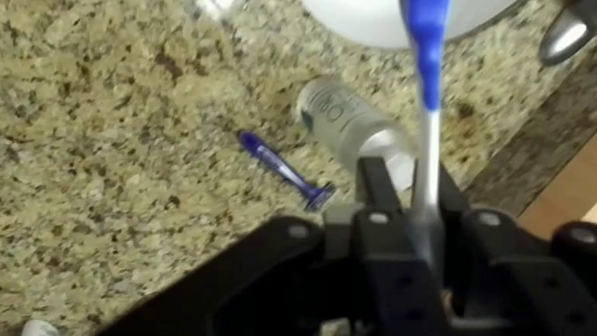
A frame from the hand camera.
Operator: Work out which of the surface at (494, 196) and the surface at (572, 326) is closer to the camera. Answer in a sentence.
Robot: That's the surface at (572, 326).
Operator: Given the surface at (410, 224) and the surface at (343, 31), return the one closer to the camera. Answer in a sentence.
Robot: I'd say the surface at (410, 224).
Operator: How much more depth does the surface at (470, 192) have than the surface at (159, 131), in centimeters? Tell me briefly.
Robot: By about 15.8 cm.
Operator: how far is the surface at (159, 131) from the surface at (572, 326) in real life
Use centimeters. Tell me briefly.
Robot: roughly 46.2 cm
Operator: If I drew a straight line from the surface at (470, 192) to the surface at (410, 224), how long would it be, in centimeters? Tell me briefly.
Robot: 57.0 cm or so.
